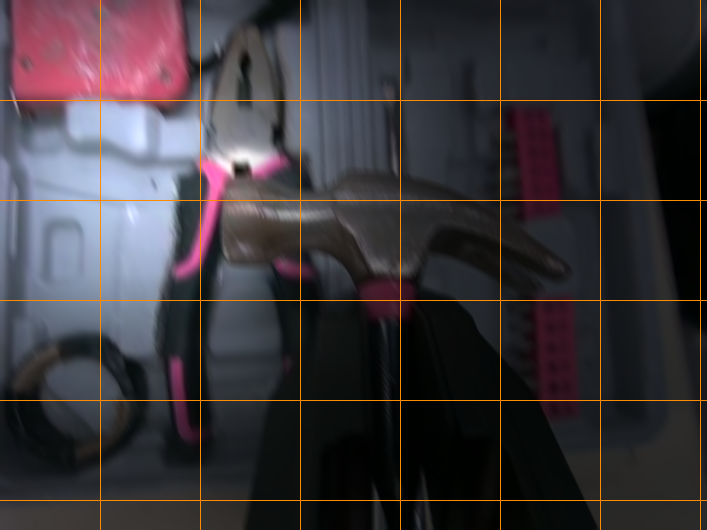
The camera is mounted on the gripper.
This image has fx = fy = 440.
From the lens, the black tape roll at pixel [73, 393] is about 15.5 cm away.
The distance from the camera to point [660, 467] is 17.2 cm.
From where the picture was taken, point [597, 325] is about 16.9 cm away.
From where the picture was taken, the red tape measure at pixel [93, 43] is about 15.4 cm away.
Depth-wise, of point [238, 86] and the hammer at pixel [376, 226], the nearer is the hammer at pixel [376, 226].
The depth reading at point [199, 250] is 15.4 cm.
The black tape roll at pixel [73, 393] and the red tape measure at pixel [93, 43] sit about 12.5 cm from each other.
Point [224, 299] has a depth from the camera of 16.2 cm.
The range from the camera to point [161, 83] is 15.6 cm.
